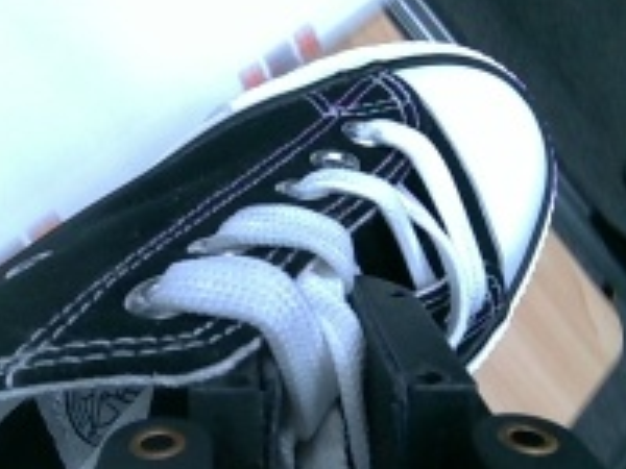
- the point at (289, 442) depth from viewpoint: 9.2 centimetres
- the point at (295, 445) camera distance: 9.4 centimetres
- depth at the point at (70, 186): 18.3 centimetres
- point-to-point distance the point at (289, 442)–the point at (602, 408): 144.1 centimetres
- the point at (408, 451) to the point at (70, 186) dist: 13.7 centimetres
